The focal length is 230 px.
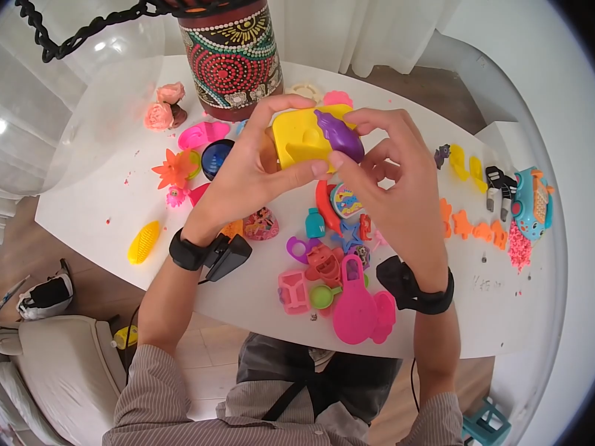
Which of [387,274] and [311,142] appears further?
[387,274]

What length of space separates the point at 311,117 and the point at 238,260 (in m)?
0.18

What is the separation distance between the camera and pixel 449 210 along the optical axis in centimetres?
34.9

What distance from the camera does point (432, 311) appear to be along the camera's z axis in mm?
190

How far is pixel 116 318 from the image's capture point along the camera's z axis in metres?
0.74

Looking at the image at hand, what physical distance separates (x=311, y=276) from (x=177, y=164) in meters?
0.26

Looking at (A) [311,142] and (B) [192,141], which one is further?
(B) [192,141]

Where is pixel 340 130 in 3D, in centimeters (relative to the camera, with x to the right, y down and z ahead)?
(3.9, -8.2, 19.1)

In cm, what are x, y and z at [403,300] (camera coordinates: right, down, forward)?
(11.6, 8.2, 21.8)

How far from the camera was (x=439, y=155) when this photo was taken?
1.121ft

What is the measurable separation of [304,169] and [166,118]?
0.24 metres

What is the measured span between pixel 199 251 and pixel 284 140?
14.2 cm

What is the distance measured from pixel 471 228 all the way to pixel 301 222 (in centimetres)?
33.0

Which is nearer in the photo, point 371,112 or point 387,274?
point 371,112

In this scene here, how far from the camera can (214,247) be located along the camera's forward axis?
25.3 cm

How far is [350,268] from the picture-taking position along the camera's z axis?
12.60 inches

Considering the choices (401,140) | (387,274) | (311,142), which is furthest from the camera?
(387,274)

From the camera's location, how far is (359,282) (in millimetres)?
306

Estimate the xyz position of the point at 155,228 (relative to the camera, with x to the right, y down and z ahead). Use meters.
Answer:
(-0.210, 0.007, 0.294)

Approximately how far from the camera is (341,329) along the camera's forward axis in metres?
0.30

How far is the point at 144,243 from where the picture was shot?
28.2 cm

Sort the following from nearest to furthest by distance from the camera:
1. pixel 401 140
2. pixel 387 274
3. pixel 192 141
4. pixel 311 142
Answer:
pixel 401 140, pixel 311 142, pixel 387 274, pixel 192 141

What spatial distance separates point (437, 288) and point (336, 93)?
0.35 m
